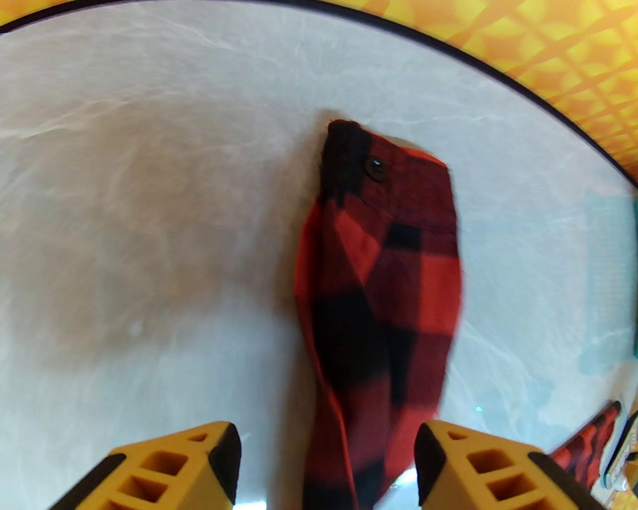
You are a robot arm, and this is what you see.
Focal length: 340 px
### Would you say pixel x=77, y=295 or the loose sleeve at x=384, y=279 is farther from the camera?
The loose sleeve at x=384, y=279.

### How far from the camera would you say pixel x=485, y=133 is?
7.8 in.

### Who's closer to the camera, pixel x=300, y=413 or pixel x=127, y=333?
Pixel x=127, y=333.

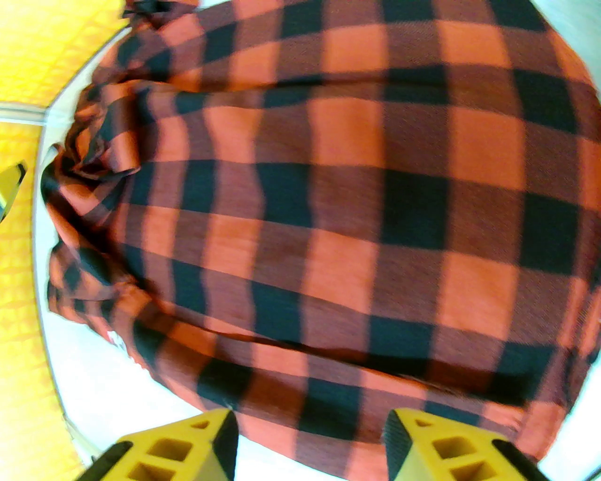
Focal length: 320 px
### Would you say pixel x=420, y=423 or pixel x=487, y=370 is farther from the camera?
Pixel x=487, y=370.

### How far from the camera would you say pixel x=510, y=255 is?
5.4 in.

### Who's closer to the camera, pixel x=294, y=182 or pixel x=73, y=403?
Pixel x=294, y=182.

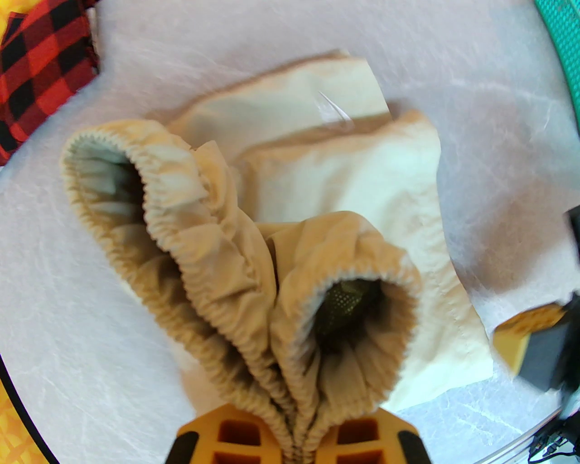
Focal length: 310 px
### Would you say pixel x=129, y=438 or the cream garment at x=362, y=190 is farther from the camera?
Pixel x=129, y=438.

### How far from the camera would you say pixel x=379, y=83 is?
8.9 in.

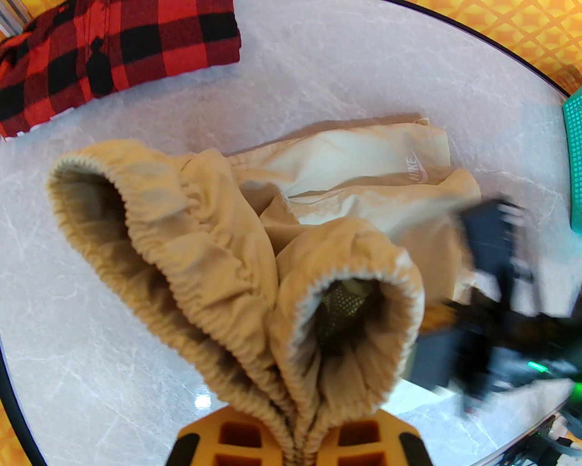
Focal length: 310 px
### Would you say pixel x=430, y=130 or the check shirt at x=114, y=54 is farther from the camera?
Pixel x=430, y=130.

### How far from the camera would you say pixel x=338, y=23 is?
10.8 in.

